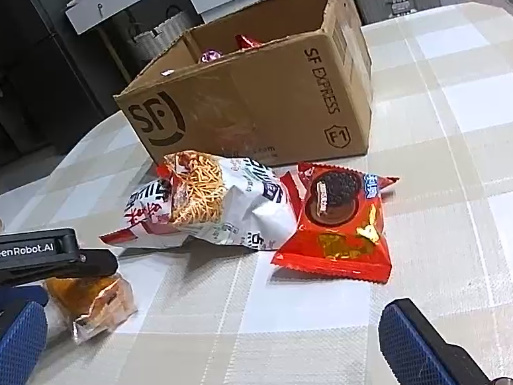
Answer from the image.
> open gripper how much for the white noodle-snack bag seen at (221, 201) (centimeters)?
6 centimeters
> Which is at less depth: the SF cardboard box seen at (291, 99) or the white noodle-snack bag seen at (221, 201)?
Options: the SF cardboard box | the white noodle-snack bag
the white noodle-snack bag
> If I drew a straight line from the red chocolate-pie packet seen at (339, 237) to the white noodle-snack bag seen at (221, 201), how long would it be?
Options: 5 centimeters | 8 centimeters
8 centimeters
